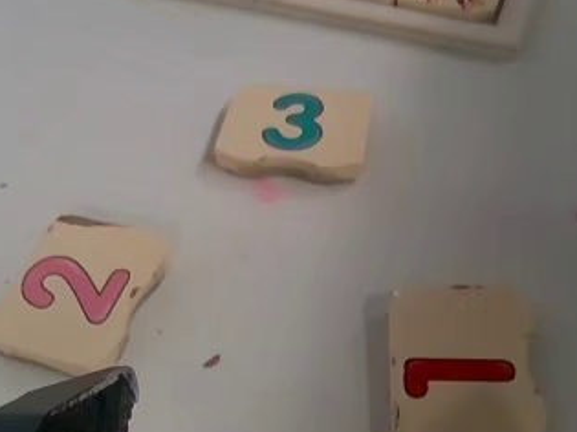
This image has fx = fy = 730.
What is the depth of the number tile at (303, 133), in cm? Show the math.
True size ≈ 3.5 cm
Edges: (222, 126), (366, 139)
Size in pixels = √((366 - 222)² + (139 - 126)²) = 145 px
Distance from the camera = focal length × true size / size in pixels = 730 × 3.5 / 145 = 17.6 cm
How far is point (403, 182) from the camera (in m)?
0.17
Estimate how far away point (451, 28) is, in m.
0.20
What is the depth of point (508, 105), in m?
0.19
